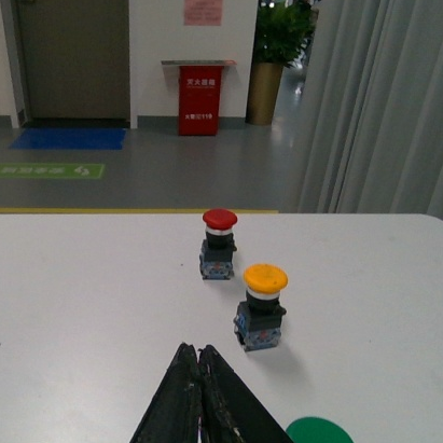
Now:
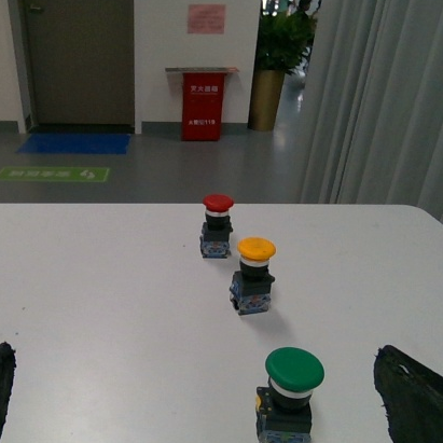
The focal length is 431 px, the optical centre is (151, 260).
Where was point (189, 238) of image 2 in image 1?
[187, 256]
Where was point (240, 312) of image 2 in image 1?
[247, 347]
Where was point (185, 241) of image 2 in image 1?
[183, 260]
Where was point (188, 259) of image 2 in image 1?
[186, 281]
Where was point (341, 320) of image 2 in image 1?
[360, 356]
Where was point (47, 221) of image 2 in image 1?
[31, 235]
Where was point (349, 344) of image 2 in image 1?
[372, 387]
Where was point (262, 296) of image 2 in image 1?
[271, 331]
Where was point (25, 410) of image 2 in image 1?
out of view
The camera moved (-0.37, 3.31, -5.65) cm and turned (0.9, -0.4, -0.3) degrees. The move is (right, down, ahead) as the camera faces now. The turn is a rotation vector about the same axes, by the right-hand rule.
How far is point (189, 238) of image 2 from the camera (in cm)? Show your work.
Same point in image 1: (187, 256)
Lens distortion: small
Corrected for the turn = (187, 256) rotated by (-0.9, 0.4, 0.3) degrees = (190, 263)
Shift in y = 263 - 238 = 25 px
Pixels from centre = 263 - 260 = 3 px
Depth = (focal length * move down - pixels from centre * move ahead) / shift = (431 * 3.31 - 3 * (-5.65)) / 25 = (1426.61 - (-16.95)) / 25 = 1443.56 / 25 = 57.7 cm
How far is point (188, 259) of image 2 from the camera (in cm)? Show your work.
Same point in image 1: (186, 281)
Lens distortion: small
Corrected for the turn = (186, 281) rotated by (-0.9, 0.4, 0.3) degrees = (189, 288)
Shift in y = 288 - 259 = 29 px
Pixels from centre = 288 - 260 = 28 px
Depth = (focal length * move down - pixels from centre * move ahead) / shift = (431 * 3.31 - 28 * (-5.65)) / 29 = (1426.61 - (-158.2)) / 29 = 1584.81 / 29 = 54.6 cm
